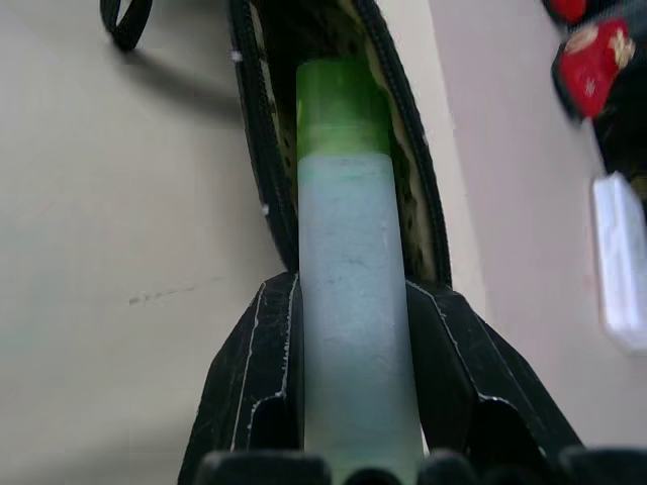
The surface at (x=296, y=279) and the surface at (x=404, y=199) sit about 3.3cm from each other.
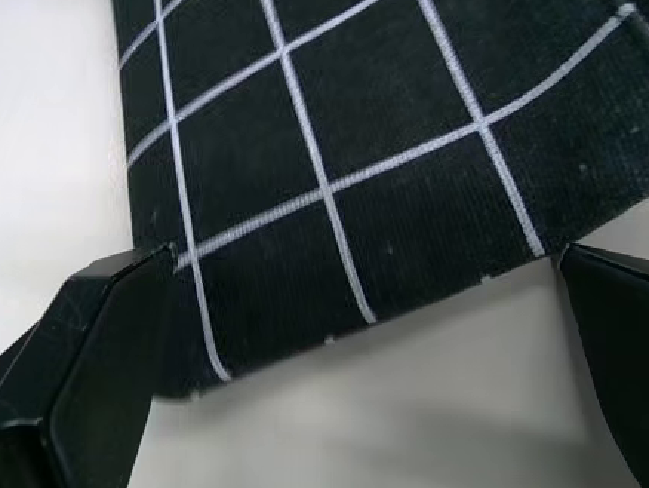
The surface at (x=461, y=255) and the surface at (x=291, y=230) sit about 3.4cm from each other.
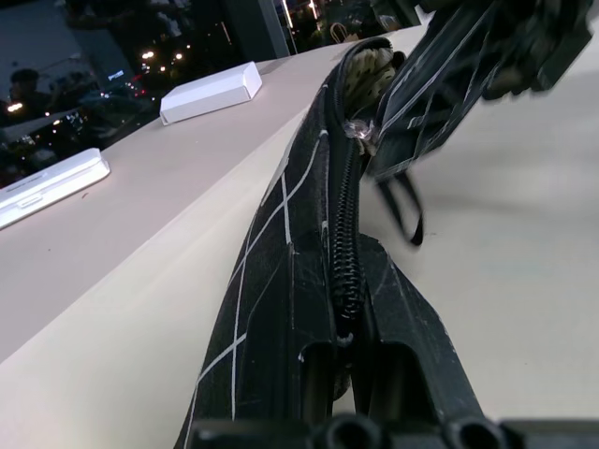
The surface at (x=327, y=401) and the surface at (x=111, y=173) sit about 56.2cm from each other.
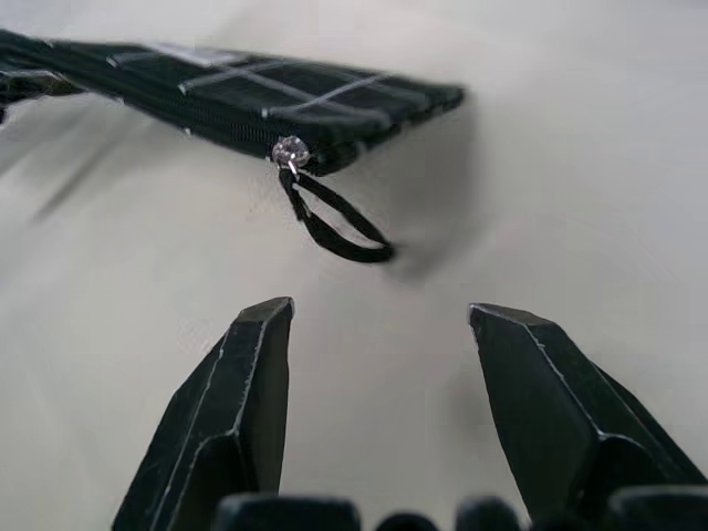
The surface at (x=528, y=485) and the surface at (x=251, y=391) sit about 5.0cm from each other.
